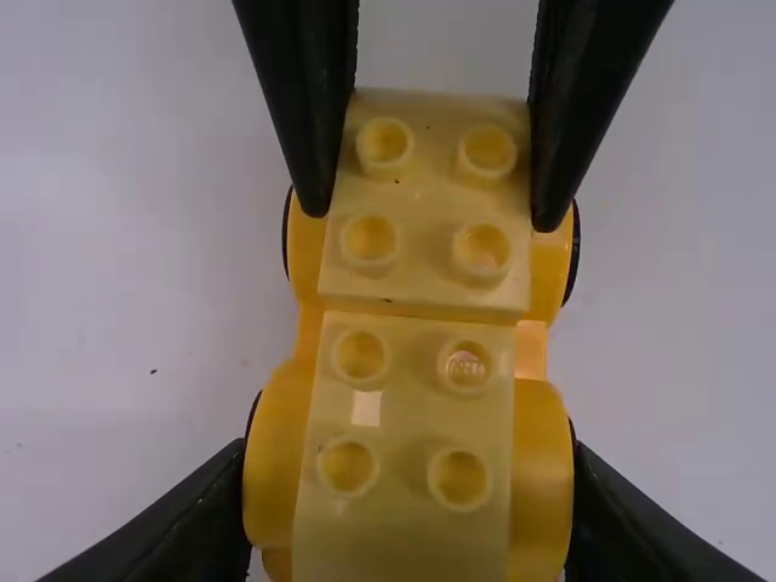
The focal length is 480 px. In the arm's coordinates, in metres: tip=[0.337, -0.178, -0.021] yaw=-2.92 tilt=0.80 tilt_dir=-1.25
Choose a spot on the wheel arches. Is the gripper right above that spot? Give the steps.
Wheel arches: at (281, 461)
Where the gripper would land: (400, 467)
Error right in the picture ≈ -0.016 m
Error up in the picture ≈ 0.001 m
Picture right, in the arm's axes = (cos(yaw), sin(yaw)) = (cos(-2.92), sin(-2.92)) = (-0.976, -0.220)
Picture up, in the arm's axes = (-sin(yaw), cos(yaw)) = (0.220, -0.976)
Move = error right × picture right + error up × picture up = -0.016 × (-0.976, -0.220) + 0.001 × (0.220, -0.976) = (0.016, 0.003) m
Goal = tip + move = (0.337, -0.178) + (0.016, 0.003) = (0.353, -0.175) m
Length of the move = √(0.016² + 0.003²) = 0.016 m
Lined up (within 0.02 m)? 0.016 < 0.02, so yes
